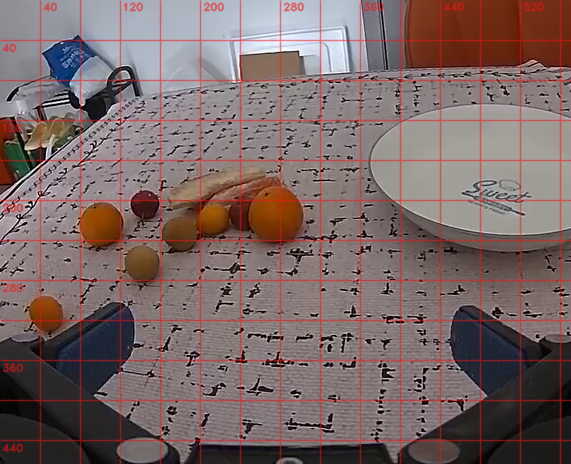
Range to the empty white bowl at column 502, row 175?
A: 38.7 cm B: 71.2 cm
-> A
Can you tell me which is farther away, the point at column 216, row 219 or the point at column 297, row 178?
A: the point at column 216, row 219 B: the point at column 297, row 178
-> B
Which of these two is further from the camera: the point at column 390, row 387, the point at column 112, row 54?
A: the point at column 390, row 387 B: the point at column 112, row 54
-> B
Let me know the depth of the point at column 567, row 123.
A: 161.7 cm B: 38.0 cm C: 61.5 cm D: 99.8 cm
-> B
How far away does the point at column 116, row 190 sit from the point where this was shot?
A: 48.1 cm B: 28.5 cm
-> A
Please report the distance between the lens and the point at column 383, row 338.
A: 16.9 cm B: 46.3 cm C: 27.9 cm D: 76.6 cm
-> C
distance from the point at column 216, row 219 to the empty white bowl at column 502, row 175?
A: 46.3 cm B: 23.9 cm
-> B
